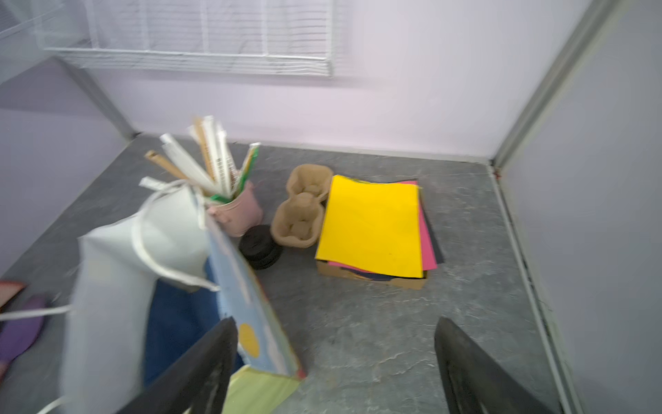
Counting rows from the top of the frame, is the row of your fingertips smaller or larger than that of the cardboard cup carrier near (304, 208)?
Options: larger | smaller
larger

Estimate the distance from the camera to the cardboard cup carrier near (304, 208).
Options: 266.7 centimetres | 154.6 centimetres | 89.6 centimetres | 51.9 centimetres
51.9 centimetres

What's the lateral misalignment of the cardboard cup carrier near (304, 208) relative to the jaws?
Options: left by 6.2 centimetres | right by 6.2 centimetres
left by 6.2 centimetres

